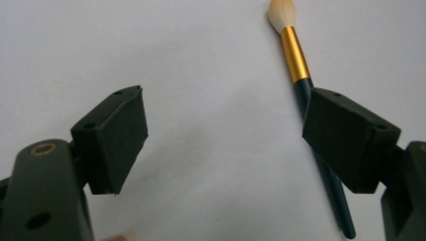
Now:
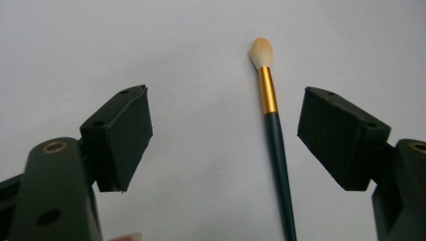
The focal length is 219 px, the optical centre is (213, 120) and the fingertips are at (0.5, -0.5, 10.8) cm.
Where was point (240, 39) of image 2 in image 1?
[254, 0]
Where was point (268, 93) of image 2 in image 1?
[296, 57]
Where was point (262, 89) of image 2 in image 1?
[288, 54]
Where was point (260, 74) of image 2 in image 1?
[284, 36]
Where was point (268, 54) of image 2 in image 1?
[291, 12]
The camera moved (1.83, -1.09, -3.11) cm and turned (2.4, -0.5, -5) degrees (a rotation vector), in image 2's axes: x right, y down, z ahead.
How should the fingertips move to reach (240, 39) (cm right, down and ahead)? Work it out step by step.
Match in image 1: (254, 0)
Lens distortion: small
With the camera's turn undone = (254, 0) rotated by (-2.4, 0.5, 5) degrees = (265, 15)
Parallax in x = 265 - 240 = 25 px
Pixels from centre = 265 - 213 = 52 px
Depth = (focal length × move right - pixels from centre × move ahead) / parallax = (219 × 1.83 - 52 × (-3.11)) / 25 = (400.77 - (-161.72)) / 25 = 562.49 / 25 = 22.5 cm
Right of the camera = (x - centre x) × depth / focal length = (240 - 213) × 22.5 / 219 = 2.8 cm
Down from the camera = (y - centre y) × depth / focal length = (39 - 120) × 22.5 / 219 = -8.3 cm
Offset = (right, down, depth) - fingertips = (2.8, -8.3, 22.5) - (0.5, -0.5, 10.8) = (2.3, -7.8, 11.7) cm
Between the fingers? no
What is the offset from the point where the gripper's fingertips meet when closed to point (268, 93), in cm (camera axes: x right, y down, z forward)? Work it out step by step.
Match in image 1: (296, 57)
Lens distortion: small
With the camera's turn undone = (296, 57) rotated by (-2.4, 0.5, 5) degrees = (302, 74)
Parallax in x = 302 - 268 = 34 px
Pixels from centre = 302 - 213 = 89 px
Depth = (focal length × move right - pixels from centre × move ahead) / parallax = (219 × 1.83 - 89 × (-3.11)) / 34 = (400.77 - (-276.79)) / 34 = 677.56 / 34 = 19.9 cm
Right of the camera = (x - centre x) × depth / focal length = (268 - 213) × 19.9 / 219 = 5.0 cm
Down from the camera = (y - centre y) × depth / focal length = (93 - 120) × 19.9 / 219 = -2.5 cm
Offset = (right, down, depth) - fingertips = (5.0, -2.5, 19.9) - (0.5, -0.5, 10.8) = (4.5, -2.0, 9.1) cm
Between the fingers? no
